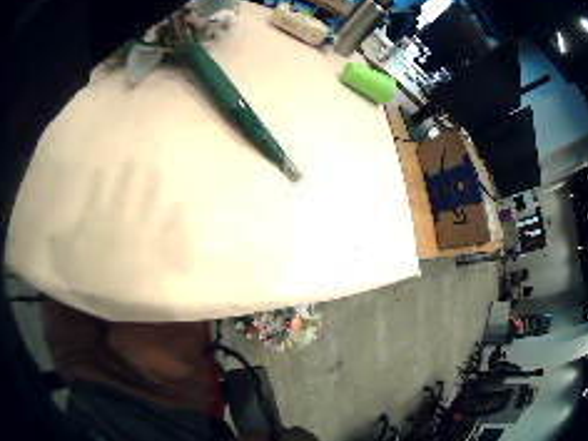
**Question:** What's the depth to point (198, 143)? A rough figure will do. Don't use digits.
**Answer:** one hundred ninety-nine millimetres

**Question:** how far away is point (397, 225) from the camera in this shot
A rough figure will do. Don't use digits.
**Answer:** three hundred thirty-eight millimetres

**Question:** I'd like to know the distance between point (198, 143) and point (165, 75). A rough figure will do. Don't use digits.
**Answer:** one hundred eighteen millimetres

**Question:** Depth to point (208, 180), please. A rough figure will do. Don't use digits.
**Answer:** two hundred millimetres

**Question:** From the camera, how far is point (165, 75)? A rough figure will do. Don't use digits.
**Answer:** one hundred eighty-two millimetres

**Question:** Tell me the distance from the viewpoint to point (218, 310). A rough figure will do. Don't use digits.
**Answer:** one hundred eighty-seven millimetres

**Question:** How far away from the viewer does point (262, 302) sit? A rough figure will do. Don't use digits.
**Answer:** two hundred eleven millimetres

**Question:** Report the depth value at point (252, 290). A rough figure will do. Don't use digits.
**Answer:** two hundred seven millimetres

